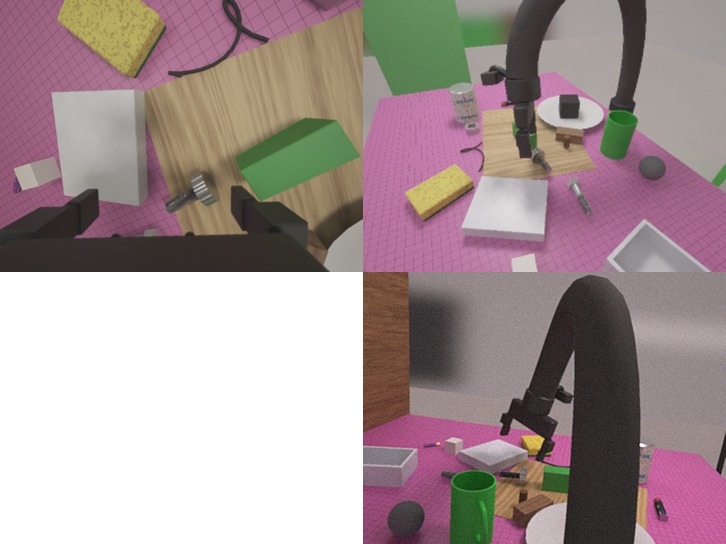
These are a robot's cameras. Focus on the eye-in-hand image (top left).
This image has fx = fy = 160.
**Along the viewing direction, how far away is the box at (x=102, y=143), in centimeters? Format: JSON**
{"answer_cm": 20.3}

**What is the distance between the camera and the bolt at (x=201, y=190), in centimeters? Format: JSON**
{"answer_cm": 17.3}

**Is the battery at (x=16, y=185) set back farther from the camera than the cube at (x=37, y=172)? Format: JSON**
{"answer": true}

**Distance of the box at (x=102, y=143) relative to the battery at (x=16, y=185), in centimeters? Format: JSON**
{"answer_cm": 21.6}

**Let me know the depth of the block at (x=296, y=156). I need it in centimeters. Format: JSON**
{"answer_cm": 13.5}

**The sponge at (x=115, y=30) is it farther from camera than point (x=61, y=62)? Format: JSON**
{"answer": false}

